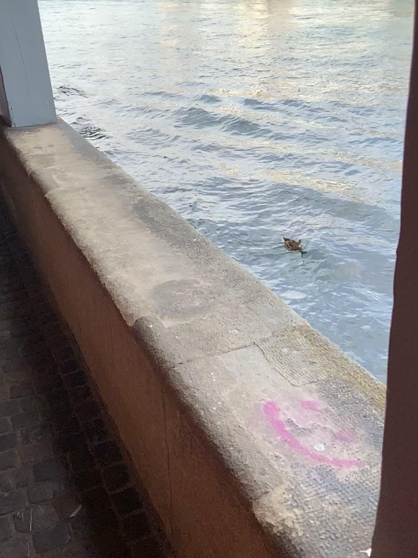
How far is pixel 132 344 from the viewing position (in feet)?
5.66

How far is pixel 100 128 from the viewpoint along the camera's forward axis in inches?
139

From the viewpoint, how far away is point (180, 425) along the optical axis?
1385 millimetres

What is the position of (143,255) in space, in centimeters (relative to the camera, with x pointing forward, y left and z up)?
(199, 21, 8)

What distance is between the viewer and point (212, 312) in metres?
1.64

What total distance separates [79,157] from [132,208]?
2.80 ft

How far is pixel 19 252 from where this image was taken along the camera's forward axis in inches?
142

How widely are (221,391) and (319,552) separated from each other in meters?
0.43

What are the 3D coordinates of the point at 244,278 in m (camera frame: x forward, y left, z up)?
(1.82, -0.11, 0.00)

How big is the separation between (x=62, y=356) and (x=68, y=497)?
799 mm

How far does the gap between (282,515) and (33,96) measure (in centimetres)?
340

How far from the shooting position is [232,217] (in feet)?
7.37

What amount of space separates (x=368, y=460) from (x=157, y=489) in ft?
2.53

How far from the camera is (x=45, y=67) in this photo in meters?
3.86

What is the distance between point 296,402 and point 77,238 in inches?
46.3

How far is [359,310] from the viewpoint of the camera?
162cm

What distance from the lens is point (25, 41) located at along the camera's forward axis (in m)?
3.67

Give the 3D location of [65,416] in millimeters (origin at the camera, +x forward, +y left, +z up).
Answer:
(2231, 517, -496)
